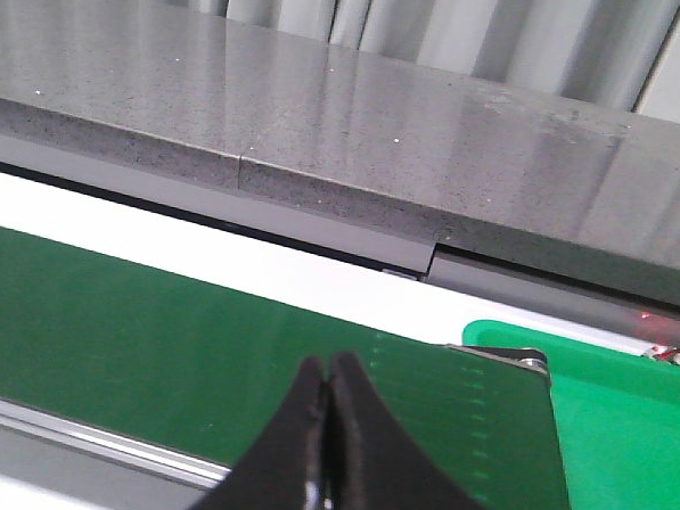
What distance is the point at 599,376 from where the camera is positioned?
20.45 inches

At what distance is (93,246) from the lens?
0.561 m

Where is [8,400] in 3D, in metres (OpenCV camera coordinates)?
(-0.187, 0.082, 0.316)

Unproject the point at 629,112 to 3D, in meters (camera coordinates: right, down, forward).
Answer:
(0.534, -0.264, 1.053)

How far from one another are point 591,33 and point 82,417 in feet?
3.429

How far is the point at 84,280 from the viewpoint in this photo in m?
0.413

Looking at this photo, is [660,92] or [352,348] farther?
[660,92]

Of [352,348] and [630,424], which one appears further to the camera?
[630,424]

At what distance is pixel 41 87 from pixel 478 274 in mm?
533

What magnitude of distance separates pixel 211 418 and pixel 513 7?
95.1 centimetres

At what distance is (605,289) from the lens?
594mm

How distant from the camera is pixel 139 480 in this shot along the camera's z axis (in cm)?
33.0

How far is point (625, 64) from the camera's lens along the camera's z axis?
102.8 cm

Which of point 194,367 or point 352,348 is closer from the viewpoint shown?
point 194,367

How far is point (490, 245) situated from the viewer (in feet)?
1.885

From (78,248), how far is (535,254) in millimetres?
422

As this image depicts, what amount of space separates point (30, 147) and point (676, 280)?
2.257 ft

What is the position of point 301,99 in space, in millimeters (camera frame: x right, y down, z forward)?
(-54, -215, 771)

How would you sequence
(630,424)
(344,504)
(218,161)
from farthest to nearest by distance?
(218,161) > (630,424) > (344,504)

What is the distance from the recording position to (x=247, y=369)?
37.0 cm

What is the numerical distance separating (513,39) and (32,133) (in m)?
0.850

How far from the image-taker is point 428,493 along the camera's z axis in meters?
0.067

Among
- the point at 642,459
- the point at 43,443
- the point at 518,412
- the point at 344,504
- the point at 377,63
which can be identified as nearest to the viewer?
the point at 344,504
